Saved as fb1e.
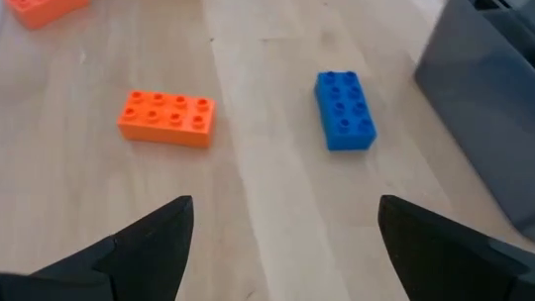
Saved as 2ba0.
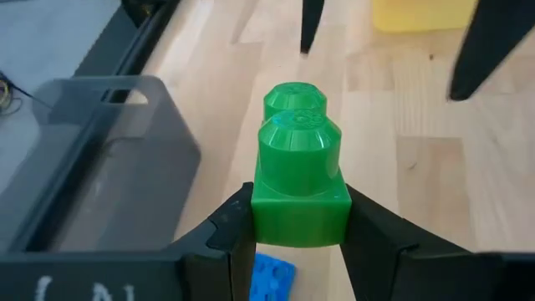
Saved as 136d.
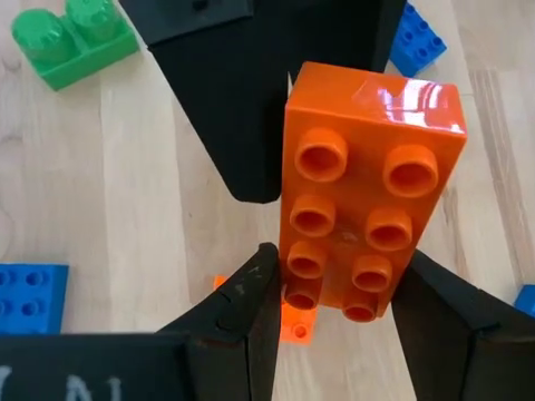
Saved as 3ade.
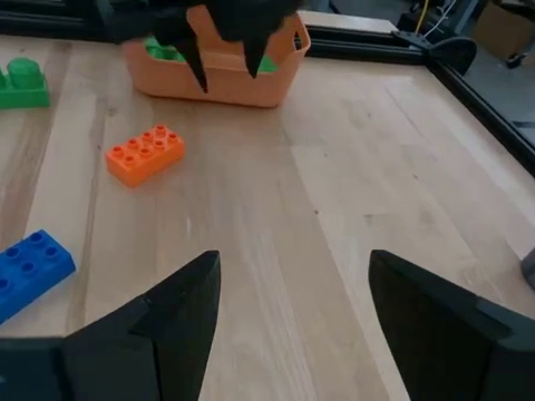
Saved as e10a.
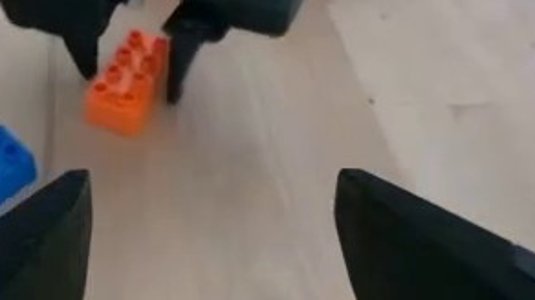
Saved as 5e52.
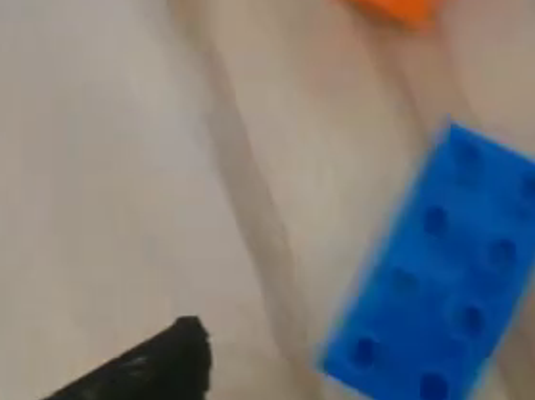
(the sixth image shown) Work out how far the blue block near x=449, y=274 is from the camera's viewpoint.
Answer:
131 mm
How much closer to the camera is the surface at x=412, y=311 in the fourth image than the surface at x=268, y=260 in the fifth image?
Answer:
213 mm
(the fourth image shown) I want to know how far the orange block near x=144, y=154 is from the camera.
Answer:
307 mm
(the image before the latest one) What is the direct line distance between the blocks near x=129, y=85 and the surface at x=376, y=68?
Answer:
162 mm
